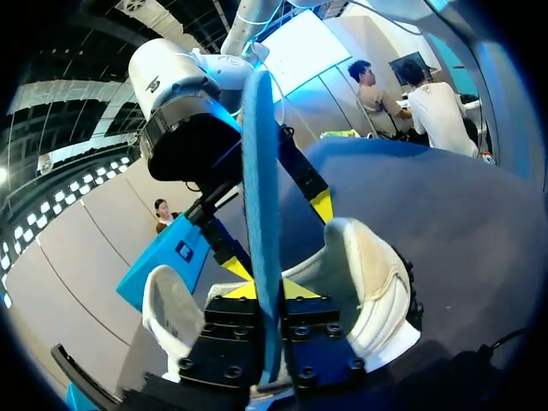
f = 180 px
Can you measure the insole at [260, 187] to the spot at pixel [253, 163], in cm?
1.0 cm.
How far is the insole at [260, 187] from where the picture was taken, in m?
0.072 m.
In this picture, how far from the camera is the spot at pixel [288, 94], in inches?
64.2 in.
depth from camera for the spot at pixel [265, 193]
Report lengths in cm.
7.3 cm.
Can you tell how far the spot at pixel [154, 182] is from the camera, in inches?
84.9 in.
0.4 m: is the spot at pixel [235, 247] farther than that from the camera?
No.
